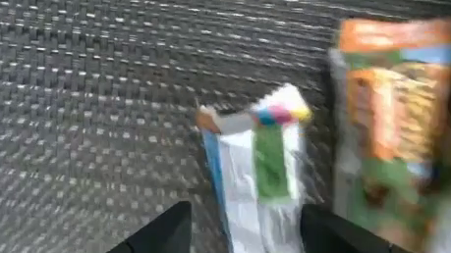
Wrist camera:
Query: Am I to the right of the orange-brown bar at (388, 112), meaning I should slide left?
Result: No
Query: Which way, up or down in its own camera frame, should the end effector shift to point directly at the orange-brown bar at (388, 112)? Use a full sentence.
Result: In my own camera frame, to point at the orange-brown bar at (388, 112) I have to go up.
